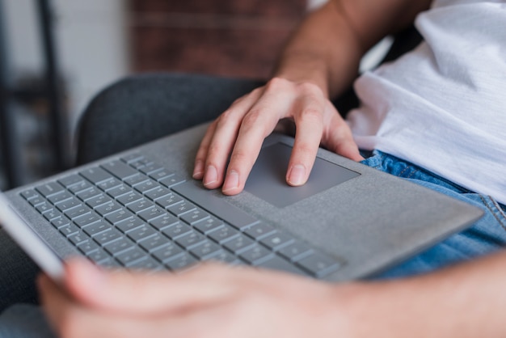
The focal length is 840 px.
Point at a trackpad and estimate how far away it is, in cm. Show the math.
Location: (276, 174)
Opposite edges: (249, 177), (359, 175)
Size in pixels = √((359 - 249)² + (177 - 175)²) = 110 px
Physical size ≈ 8.9 cm
Depth = focal length × physical size / size in pixels = 840 × 8.9 / 110 = 68.0 cm
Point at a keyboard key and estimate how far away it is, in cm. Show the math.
Location: (281, 266)
Opposite edges: (260, 263), (306, 273)
Size in pixels = √((306 - 260)² + (273 - 263)²) = 47 px
Physical size ≈ 3.2 cm
Depth = focal length × physical size / size in pixels = 840 × 3.2 / 47 = 57.2 cm
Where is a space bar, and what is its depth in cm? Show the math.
Location: (214, 204)
Opposite edges: (178, 184), (250, 224)
Size in pixels = √((250 - 178)² + (224 - 184)²) = 82 px
Physical size ≈ 6.5 cm
Depth = focal length × physical size / size in pixels = 840 × 6.5 / 82 = 66.6 cm
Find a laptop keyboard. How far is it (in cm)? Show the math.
Location: (163, 221)
Opposite edges: (23, 192), (338, 263)
Size in pixels = √((338 - 23)² + (263 - 192)²) = 323 px
Physical size ≈ 24.7 cm
Depth = focal length × physical size / size in pixels = 840 × 24.7 / 323 = 64.2 cm
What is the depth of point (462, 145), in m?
0.70
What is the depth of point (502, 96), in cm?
69.6
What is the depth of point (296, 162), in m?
0.68
